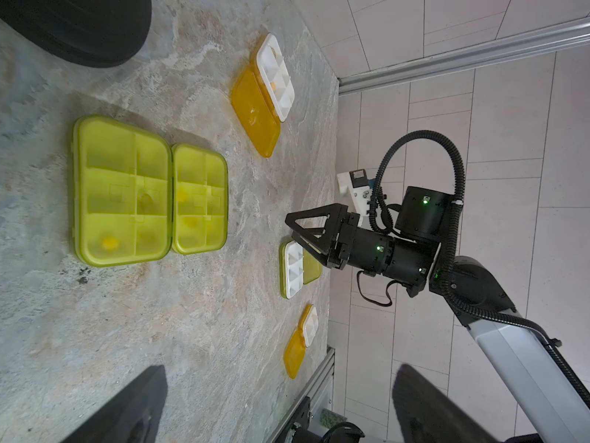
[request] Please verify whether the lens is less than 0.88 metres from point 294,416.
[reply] yep
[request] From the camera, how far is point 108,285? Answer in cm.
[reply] 17.6 centimetres
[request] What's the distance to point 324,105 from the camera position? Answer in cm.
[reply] 55.9 centimetres
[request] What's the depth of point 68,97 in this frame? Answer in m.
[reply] 0.153 metres
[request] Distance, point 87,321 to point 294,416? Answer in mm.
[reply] 458 millimetres
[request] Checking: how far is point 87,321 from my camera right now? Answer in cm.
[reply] 16.4 centimetres
